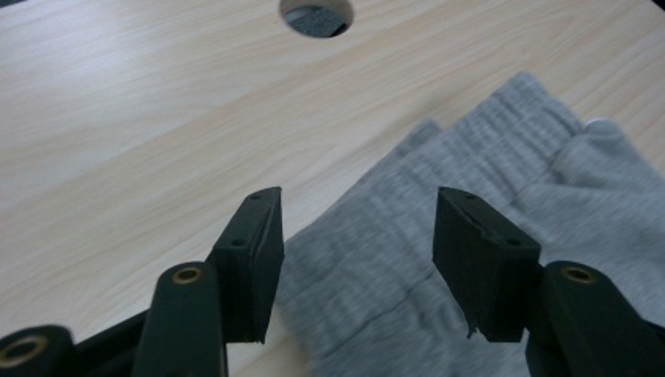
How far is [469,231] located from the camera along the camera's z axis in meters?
0.083

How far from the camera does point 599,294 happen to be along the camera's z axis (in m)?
0.060

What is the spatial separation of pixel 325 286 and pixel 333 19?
0.629 feet

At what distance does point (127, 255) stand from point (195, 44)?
12.9cm

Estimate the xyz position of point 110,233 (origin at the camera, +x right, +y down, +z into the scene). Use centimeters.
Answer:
(-10.5, 2.1, 15.9)

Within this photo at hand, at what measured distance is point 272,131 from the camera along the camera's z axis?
191mm

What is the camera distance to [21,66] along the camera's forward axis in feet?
0.607

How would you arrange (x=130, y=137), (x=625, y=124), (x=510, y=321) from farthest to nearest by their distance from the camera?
1. (x=625, y=124)
2. (x=130, y=137)
3. (x=510, y=321)

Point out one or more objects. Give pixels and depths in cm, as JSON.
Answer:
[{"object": "ribbed waistband", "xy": [471, 157], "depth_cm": 16.2}]

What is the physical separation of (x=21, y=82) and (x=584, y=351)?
0.256 meters

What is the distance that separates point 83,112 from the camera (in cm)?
18.0

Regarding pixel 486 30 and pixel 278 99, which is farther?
pixel 486 30

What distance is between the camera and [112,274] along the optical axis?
0.153 metres

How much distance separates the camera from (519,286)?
0.071 m

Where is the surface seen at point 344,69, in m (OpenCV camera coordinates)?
(0.007, -0.075, 0.214)

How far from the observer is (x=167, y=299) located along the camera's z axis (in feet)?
0.198

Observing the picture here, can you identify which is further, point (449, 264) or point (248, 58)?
point (248, 58)

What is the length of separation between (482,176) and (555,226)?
0.123ft
